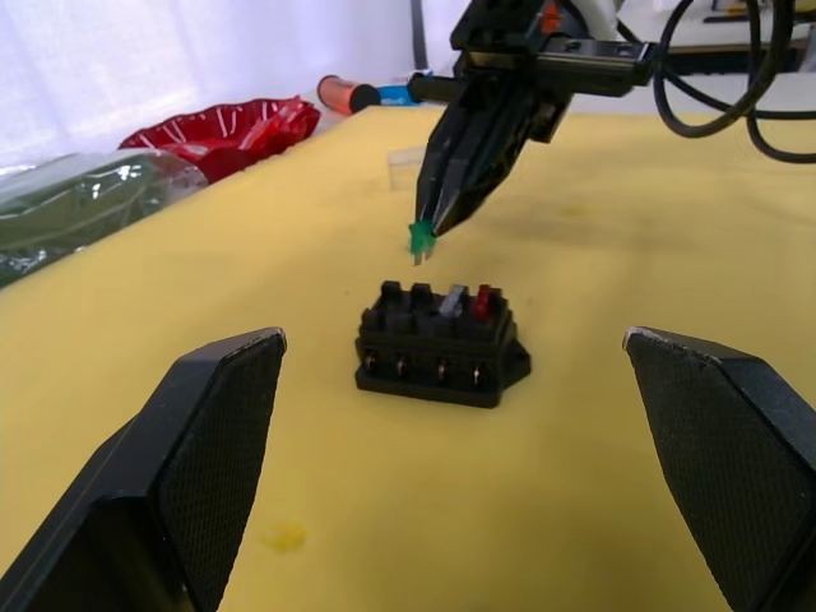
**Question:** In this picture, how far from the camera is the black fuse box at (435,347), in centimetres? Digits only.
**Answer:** 21.1

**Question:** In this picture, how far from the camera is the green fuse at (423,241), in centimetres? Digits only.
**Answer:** 20.7

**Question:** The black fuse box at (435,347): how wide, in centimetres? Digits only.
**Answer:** 4.4

